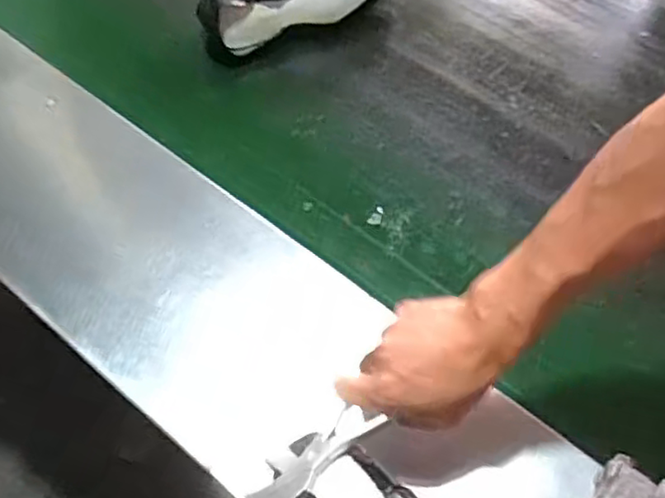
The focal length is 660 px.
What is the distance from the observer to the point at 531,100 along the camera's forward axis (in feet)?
2.739

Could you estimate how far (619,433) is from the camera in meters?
0.634

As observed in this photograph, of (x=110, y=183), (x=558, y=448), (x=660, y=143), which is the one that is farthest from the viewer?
(x=110, y=183)

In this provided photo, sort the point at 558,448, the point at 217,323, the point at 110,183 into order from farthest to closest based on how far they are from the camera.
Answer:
1. the point at 110,183
2. the point at 217,323
3. the point at 558,448

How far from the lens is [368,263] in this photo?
71.0 cm

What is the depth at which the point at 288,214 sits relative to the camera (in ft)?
2.457

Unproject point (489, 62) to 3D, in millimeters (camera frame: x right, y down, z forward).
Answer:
(210, -249, 874)

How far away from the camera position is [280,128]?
0.812m

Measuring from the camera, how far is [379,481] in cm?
47.8

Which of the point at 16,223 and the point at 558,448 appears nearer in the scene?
the point at 558,448

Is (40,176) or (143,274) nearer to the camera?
(143,274)

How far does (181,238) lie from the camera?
698 mm

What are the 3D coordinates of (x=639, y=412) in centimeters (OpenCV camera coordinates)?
(30.4, 16.2, 63.6)

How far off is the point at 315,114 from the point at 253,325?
297 millimetres

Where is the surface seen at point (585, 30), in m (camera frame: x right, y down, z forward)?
(0.358, -0.310, 0.918)

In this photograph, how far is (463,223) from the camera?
740 mm

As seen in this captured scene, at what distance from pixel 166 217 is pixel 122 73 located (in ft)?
0.971

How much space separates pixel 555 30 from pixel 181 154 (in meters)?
0.545

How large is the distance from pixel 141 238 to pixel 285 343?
0.192 metres

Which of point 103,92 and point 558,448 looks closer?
point 558,448

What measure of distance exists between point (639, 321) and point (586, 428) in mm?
134

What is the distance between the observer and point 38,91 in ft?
2.689

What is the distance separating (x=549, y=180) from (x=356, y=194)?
22.7 cm
